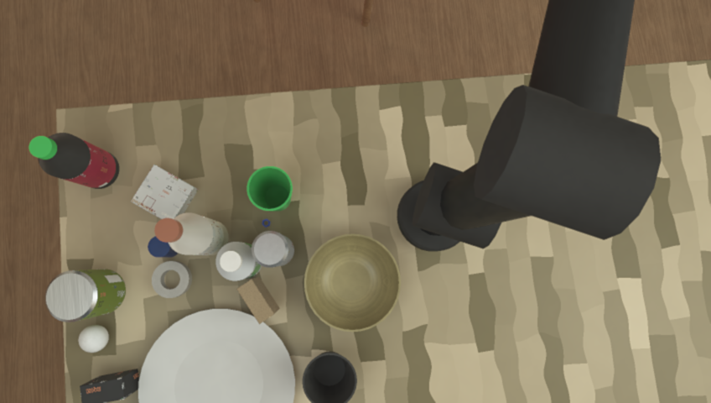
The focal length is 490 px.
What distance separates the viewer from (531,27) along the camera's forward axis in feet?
5.658

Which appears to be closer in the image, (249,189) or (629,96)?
(249,189)

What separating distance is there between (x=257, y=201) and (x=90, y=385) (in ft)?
1.219

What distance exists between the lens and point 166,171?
0.814 meters

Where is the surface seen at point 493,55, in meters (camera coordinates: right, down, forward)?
(0.480, -0.506, 1.704)

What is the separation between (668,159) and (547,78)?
658mm

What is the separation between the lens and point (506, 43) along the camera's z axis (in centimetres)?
171.2

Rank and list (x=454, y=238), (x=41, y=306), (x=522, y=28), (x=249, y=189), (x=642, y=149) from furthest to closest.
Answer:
1. (x=522, y=28)
2. (x=41, y=306)
3. (x=249, y=189)
4. (x=454, y=238)
5. (x=642, y=149)

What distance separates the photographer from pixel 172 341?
80.0 cm

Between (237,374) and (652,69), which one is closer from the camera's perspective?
(237,374)

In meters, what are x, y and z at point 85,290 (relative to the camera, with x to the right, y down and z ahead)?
(-0.390, 0.129, 0.708)

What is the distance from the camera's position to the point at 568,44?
1.296 feet

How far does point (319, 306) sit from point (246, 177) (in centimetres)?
25.4

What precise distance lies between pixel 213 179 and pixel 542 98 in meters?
0.623

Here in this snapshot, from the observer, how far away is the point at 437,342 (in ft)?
2.745

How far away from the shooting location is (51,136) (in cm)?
70.6

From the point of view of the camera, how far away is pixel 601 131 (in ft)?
1.145

